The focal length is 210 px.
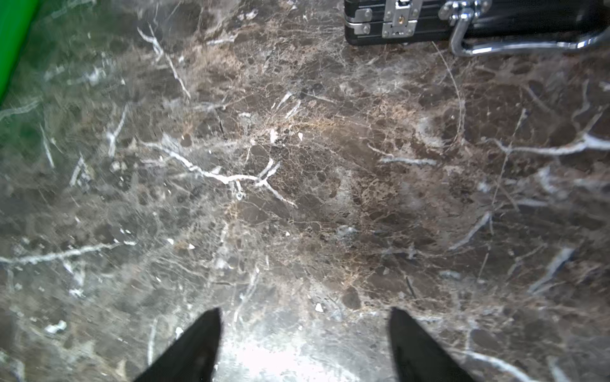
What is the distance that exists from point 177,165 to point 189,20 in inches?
7.82

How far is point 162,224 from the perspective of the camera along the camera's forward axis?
24.7 cm

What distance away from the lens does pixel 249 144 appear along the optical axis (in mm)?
239

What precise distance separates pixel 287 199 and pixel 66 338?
315 mm

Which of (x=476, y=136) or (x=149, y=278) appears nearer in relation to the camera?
(x=476, y=136)

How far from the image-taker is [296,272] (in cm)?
20.2

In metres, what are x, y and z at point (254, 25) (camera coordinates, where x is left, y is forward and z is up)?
(0.059, 0.268, 0.198)

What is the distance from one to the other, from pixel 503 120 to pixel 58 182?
0.532 m

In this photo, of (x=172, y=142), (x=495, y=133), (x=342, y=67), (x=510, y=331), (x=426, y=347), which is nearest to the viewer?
(x=426, y=347)

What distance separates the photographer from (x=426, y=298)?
17.4 centimetres

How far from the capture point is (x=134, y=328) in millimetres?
233

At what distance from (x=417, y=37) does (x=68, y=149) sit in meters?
0.464

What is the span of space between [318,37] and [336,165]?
0.474 feet

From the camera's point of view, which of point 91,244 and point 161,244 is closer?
point 161,244

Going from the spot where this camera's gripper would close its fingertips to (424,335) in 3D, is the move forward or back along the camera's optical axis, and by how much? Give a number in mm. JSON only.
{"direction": "back", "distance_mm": 20}

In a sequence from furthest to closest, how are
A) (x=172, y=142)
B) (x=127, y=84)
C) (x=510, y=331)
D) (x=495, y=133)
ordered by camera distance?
(x=127, y=84) > (x=172, y=142) > (x=495, y=133) > (x=510, y=331)

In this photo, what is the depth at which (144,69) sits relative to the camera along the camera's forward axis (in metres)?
0.301

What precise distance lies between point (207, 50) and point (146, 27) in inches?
4.94

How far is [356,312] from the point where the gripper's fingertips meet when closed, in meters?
0.109

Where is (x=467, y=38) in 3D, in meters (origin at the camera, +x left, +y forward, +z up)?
(-0.150, 0.193, 0.132)

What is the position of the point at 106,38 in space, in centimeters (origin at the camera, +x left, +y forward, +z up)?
(30.5, 33.2, 22.7)

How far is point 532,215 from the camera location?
0.548 feet

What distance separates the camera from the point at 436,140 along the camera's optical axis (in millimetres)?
194

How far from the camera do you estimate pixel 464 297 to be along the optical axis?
168mm

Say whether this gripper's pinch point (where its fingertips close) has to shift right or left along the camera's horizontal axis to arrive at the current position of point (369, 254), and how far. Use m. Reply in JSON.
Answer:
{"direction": "right", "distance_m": 0.059}

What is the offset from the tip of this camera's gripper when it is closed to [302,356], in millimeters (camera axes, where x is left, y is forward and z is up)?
(0, 93, -81)

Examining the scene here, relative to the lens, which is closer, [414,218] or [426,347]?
[426,347]
